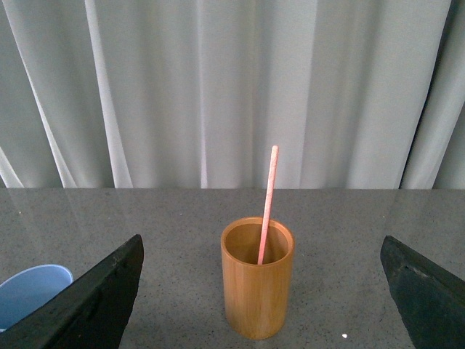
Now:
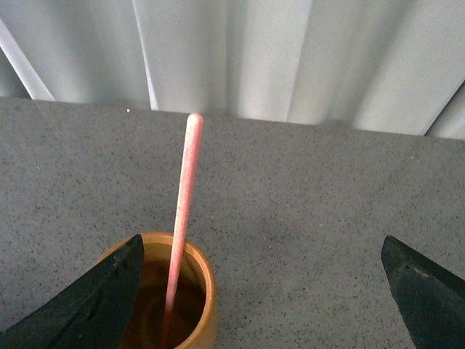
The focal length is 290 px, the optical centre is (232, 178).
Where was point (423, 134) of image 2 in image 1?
[397, 188]
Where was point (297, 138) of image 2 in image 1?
[309, 197]
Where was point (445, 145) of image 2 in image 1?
[413, 192]
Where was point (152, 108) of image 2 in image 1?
[203, 187]
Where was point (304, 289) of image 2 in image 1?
[339, 282]
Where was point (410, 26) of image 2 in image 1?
[366, 119]
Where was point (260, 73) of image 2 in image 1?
[278, 155]
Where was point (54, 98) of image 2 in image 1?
[132, 186]
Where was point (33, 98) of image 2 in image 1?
[116, 187]
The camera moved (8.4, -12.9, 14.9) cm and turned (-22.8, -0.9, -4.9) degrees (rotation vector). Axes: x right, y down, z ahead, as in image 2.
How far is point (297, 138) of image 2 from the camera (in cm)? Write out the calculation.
Same point in image 1: (309, 197)
Lens distortion: small
Without the rotation = (309, 197) rotated by (22.8, 0.9, 4.9) degrees = (321, 85)
Shift in y = 85 - 138 = -53 px
Pixels from centre = 85 - 178 = -93 px
Depth = (focal length * move down - pixels from centre * move ahead) / shift = (290 * (-12.9) - (-93) * 14.9) / (-53) = (-3741 - (-1385.7)) / (-53) = -2355.3 / (-53) = 44.4 cm
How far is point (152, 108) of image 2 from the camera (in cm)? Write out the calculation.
Same point in image 1: (203, 187)
Lens distortion: small
Without the rotation = (203, 187) rotated by (22.8, 0.9, 4.9) degrees = (210, 64)
Shift in x = 210 - 152 = 58 px
Pixels from centre = 210 - 232 = -22 px
Depth = (focal length * move right - pixels from centre * move ahead) / shift = (290 * 8.4 - (-22) * 14.9) / 58 = (2436 - (-327.8)) / 58 = 2763.8 / 58 = 47.7 cm
